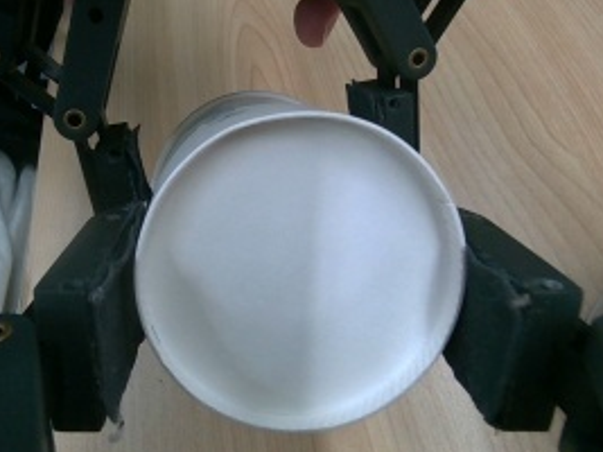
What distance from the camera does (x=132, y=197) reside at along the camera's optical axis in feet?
0.387

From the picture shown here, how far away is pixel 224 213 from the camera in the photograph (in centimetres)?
7.8

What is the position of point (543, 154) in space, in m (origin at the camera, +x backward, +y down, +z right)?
(-0.237, -0.033, 0.109)

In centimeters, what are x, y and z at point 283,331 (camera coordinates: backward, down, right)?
(-8.1, 1.7, -0.3)

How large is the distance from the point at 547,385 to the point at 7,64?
117mm

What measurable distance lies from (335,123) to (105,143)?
61mm

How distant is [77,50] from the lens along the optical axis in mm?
100

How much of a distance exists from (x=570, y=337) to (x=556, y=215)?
0.533 feet

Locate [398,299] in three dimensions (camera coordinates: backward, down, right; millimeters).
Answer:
(-84, 12, 16)

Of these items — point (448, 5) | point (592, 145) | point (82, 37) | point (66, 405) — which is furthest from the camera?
point (592, 145)

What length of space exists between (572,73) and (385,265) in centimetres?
23.2

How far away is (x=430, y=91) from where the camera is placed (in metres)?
0.261

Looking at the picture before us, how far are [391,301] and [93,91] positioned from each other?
77 millimetres

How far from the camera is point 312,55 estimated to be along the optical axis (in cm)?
28.1

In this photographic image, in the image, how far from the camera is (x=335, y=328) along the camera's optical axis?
0.271ft

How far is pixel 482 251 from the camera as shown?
0.083 m

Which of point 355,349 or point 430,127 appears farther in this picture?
point 430,127

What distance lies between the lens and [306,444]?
17.8cm

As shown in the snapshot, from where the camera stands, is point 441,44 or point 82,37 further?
point 441,44

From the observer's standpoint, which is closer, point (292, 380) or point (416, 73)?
point (292, 380)

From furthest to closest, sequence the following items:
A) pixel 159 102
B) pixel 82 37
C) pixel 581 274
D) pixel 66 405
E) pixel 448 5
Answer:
pixel 159 102
pixel 581 274
pixel 448 5
pixel 82 37
pixel 66 405

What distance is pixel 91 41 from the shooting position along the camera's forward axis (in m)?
0.100

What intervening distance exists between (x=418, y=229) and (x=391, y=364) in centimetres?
2.3
